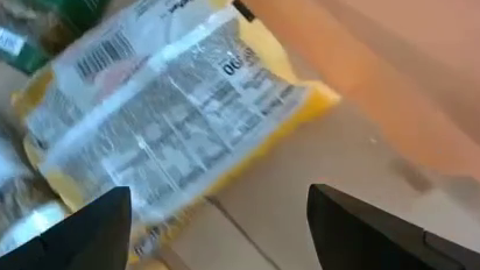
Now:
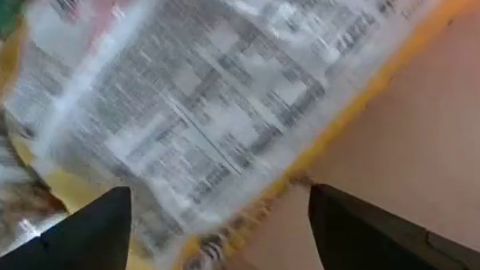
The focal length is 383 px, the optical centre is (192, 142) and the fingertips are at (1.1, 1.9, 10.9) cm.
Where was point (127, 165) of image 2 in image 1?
[111, 177]
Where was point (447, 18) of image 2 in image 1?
[300, 123]
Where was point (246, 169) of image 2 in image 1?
[181, 189]
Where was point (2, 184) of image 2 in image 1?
[18, 177]
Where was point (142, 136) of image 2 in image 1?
[122, 160]
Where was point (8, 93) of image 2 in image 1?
[30, 117]
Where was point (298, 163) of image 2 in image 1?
[212, 190]
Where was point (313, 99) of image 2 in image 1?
[224, 155]
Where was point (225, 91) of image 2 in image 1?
[175, 142]
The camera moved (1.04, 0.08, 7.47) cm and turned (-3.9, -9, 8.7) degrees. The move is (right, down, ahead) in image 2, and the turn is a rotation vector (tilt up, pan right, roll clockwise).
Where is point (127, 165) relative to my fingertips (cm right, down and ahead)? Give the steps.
Same point in image 1: (111, 177)
Lens distortion: small
With the camera's turn undone = (111, 177) rotated by (3.9, 9, -8.7) degrees = (176, 158)
Disparity in x = 176 - 127 = 49 px
Pixels from centre = 176 - 192 = -16 px
Depth = (focal length · move right - pixels from centre · move ahead) / disparity = (383 · 1.04 - (-16) · 7.47) / 49 = (398.32 - (-119.52)) / 49 = 517.84 / 49 = 10.6 cm
Right of the camera = (x - centre x) · depth / focal length = (127 - 192) · 10.6 / 383 = -1.8 cm
Down from the camera = (y - centre y) · depth / focal length = (165 - 142) · 10.6 / 383 = 0.6 cm
Offset = (right, down, depth) - fingertips = (-1.8, 0.6, 10.6) - (1.1, 1.9, 10.9) = (-2.9, -1.3, -0.3) cm
Between the fingers? maybe
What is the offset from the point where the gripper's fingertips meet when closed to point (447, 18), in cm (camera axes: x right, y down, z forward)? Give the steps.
Same point in image 1: (300, 123)
Lens distortion: small
With the camera's turn undone = (300, 123) rotated by (3.9, 9, -8.7) degrees = (363, 73)
Disparity in x = 363 - 447 = -84 px
Pixels from centre = 363 - 192 = 171 px
Depth = (focal length · move right - pixels from centre · move ahead) / disparity = (383 · 1.04 - 171 · 7.47) / (-84) = (398.32 - 1277.37) / (-84) = -879.05 / (-84) = 10.5 cm
Right of the camera = (x - centre x) · depth / focal length = (447 - 192) · 10.5 / 383 = 7.0 cm
Down from the camera = (y - centre y) · depth / focal length = (18 - 142) · 10.5 / 383 = -3.4 cm
Offset = (right, down, depth) - fingertips = (7.0, -3.4, 10.5) - (1.1, 1.9, 10.9) = (5.9, -5.3, -0.4) cm
Between the fingers? no
